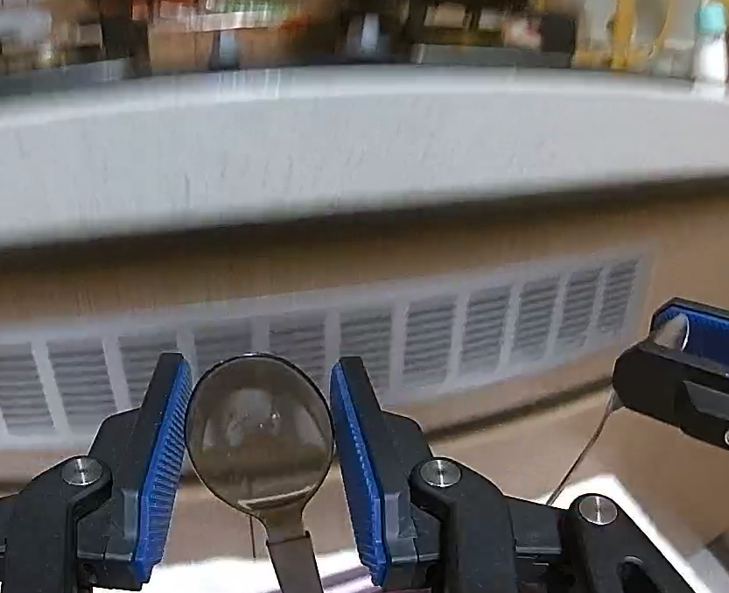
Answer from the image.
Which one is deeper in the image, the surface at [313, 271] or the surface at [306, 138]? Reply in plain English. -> The surface at [313, 271].
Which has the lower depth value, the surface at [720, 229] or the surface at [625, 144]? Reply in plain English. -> The closer one is the surface at [625, 144].
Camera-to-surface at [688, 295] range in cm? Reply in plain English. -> Its depth is about 38 centimeters.
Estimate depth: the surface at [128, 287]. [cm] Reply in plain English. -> Roughly 23 centimeters from the viewpoint.
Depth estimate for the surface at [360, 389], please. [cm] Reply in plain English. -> The camera is 11 centimeters from the surface at [360, 389].
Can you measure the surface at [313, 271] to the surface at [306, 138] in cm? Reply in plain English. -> Best guess: 7 centimeters.
